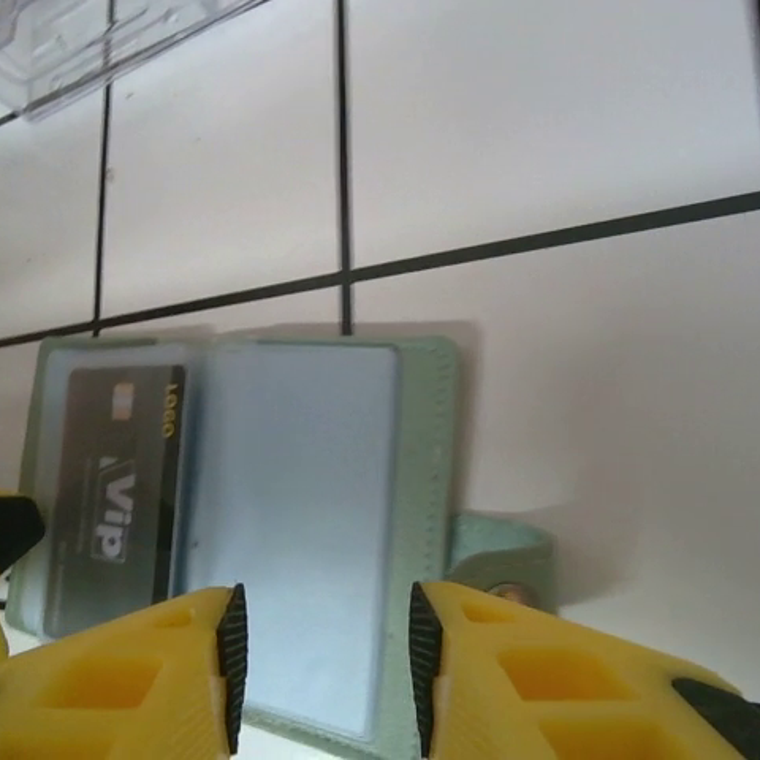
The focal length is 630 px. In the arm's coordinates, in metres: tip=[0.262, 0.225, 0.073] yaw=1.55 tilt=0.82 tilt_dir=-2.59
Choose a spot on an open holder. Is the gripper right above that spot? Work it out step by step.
Open holder: at (285, 524)
Where the gripper would land: (457, 578)
Gap right in the image ≈ -0.044 m
Gap up in the image ≈ 0.013 m
Image right, in the arm's axes = (cos(yaw), sin(yaw)) = (cos(1.55), sin(1.55)) = (0.021, 1.000)
Image up, in the arm's axes = (-sin(yaw), cos(yaw)) = (-1.000, 0.021)
Move = gap right × image right + gap up × image up = -0.044 × (0.021, 1.000) + 0.013 × (-1.000, 0.021) = (-0.014, -0.044) m
Goal = tip + move = (0.262, 0.225) + (-0.014, -0.044) = (0.248, 0.181) m
Length of the move = √((-0.014)² + (-0.044)²) = 0.046 m
Lined up (within 0.02 m)? 0.046 ≥ 0.02, so no
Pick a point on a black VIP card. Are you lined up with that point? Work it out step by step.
Black VIP card: at (125, 467)
Where the gripper would land: (457, 578)
Gap right in the image ≈ -0.100 m
Gap up in the image ≈ 0.030 m
Image right, in the arm's axes = (cos(yaw), sin(yaw)) = (cos(1.55), sin(1.55)) = (0.021, 1.000)
Image up, in the arm's axes = (-sin(yaw), cos(yaw)) = (-1.000, 0.021)
Move = gap right × image right + gap up × image up = -0.100 × (0.021, 1.000) + 0.030 × (-1.000, 0.021) = (-0.032, -0.099) m
Goal = tip + move = (0.262, 0.225) + (-0.032, -0.099) = (0.230, 0.126) m
Length of the move = √((-0.032)² + (-0.099)²) = 0.104 m
Lined up (within 0.02 m)? 0.104 ≥ 0.02, so no
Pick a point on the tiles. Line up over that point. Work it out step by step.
Tiles: at (569, 129)
Where the gripper would land: (457, 578)
Gap right in the image ≈ 0.034 m
Gap up in the image ≈ 0.104 m
Image right, in the arm's axes = (cos(yaw), sin(yaw)) = (cos(1.55), sin(1.55)) = (0.021, 1.000)
Image up, in the arm's axes = (-sin(yaw), cos(yaw)) = (-1.000, 0.021)
Move = gap right × image right + gap up × image up = 0.034 × (0.021, 1.000) + 0.104 × (-1.000, 0.021) = (-0.103, 0.036) m
Goal = tip + move = (0.262, 0.225) + (-0.103, 0.036) = (0.159, 0.261) m
Length of the move = √((-0.103)² + 0.036²) = 0.109 m
Already lined up (within 0.02 m)? 0.109 ≥ 0.02, so no
